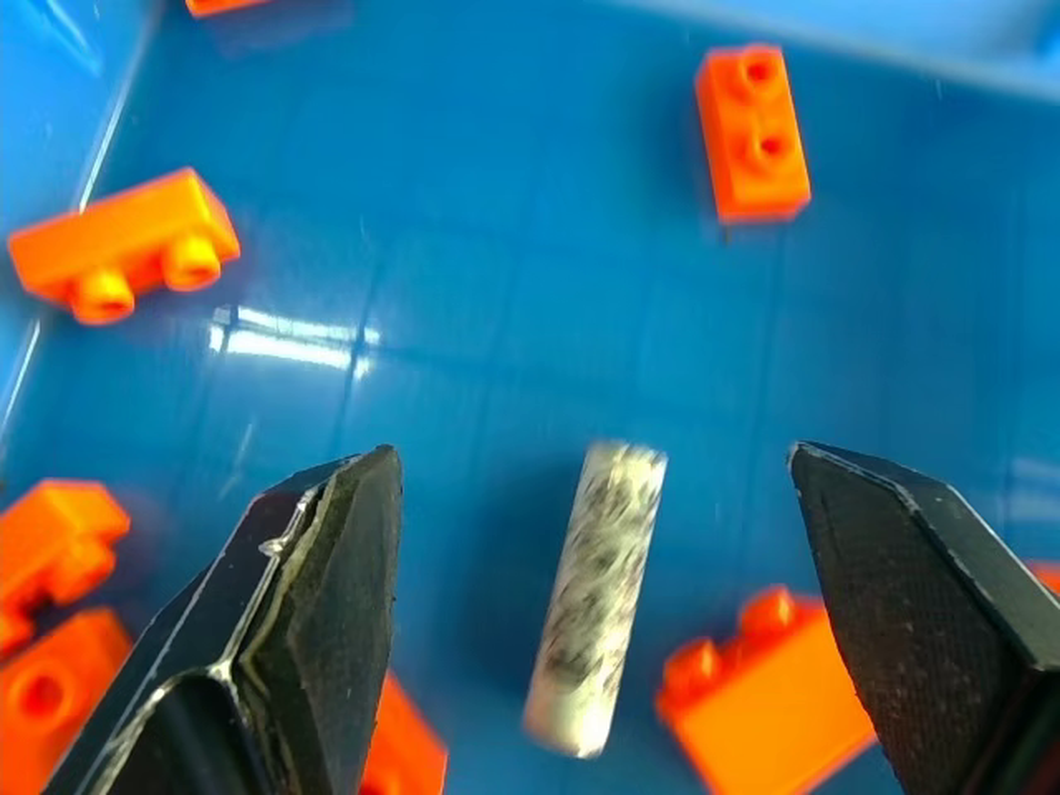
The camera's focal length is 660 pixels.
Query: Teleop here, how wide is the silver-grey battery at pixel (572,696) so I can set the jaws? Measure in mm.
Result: 13
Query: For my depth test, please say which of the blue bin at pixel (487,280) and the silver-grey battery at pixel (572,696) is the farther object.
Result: blue bin
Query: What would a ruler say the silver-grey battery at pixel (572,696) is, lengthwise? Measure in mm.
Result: 47
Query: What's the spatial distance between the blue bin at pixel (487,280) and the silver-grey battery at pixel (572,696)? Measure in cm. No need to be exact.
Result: 8
